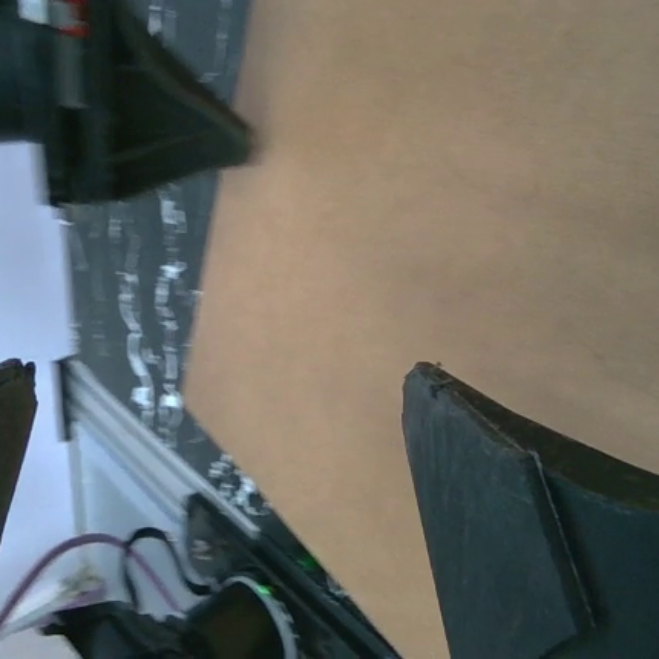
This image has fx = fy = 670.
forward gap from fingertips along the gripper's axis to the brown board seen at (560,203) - 8.3 centimeters
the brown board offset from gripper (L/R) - Right: 11.4 centimeters
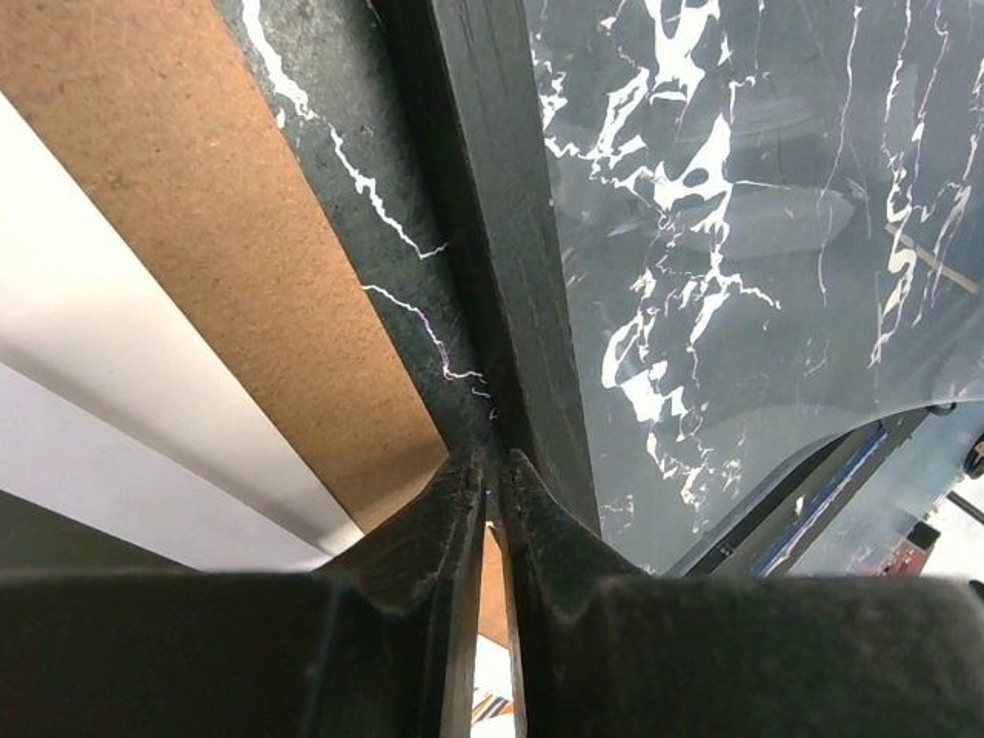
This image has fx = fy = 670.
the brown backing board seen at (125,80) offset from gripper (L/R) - Left: 4.2 centimeters
